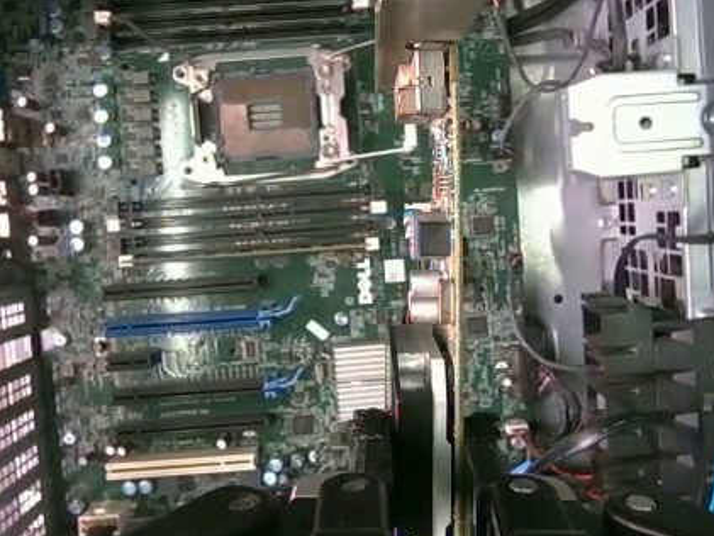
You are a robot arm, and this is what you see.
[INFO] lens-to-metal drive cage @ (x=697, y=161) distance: 30.8 centimetres
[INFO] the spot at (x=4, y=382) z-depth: 36.2 centimetres
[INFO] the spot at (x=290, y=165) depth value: 38.6 centimetres
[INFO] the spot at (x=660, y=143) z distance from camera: 30.4 centimetres
